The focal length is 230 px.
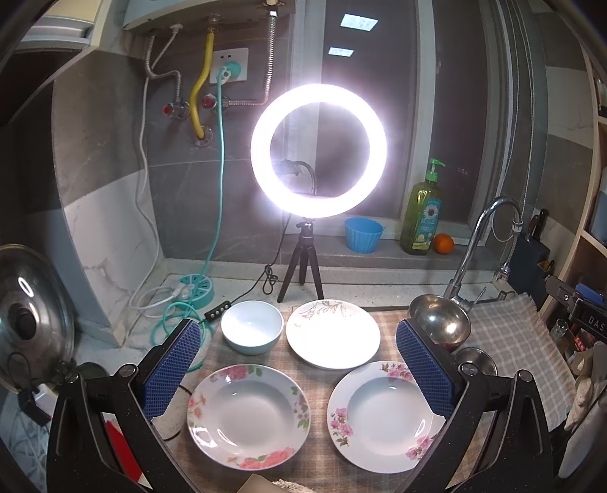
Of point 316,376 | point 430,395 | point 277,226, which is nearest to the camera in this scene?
point 430,395

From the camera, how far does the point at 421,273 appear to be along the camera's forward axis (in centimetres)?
63.4

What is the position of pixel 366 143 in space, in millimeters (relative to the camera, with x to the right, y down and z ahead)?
(129, -209, 402)

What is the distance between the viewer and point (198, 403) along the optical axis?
0.883ft

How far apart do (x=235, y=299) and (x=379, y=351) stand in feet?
1.18

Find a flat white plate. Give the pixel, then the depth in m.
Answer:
(333, 333), 0.447 m

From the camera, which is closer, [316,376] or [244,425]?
[244,425]

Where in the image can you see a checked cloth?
(505,334)

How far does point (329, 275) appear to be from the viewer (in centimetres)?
63.0

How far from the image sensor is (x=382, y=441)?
24.1 centimetres

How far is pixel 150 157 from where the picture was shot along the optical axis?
1.546 ft

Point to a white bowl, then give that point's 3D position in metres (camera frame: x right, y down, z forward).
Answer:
[252,326], at (-0.088, 0.142, 0.418)

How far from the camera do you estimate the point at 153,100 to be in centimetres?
39.4

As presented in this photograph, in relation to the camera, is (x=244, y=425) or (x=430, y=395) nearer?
(x=430, y=395)

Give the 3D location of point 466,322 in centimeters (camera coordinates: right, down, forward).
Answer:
(34.5, 14.6, 37.5)

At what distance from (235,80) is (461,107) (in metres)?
0.69

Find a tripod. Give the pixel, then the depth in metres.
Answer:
[306,241], 0.492 metres

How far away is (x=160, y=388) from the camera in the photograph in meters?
0.07

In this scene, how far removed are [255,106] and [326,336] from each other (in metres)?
0.50

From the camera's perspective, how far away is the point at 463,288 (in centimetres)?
62.7

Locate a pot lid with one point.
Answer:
(32, 315)

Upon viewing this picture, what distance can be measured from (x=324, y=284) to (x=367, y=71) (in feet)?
2.05
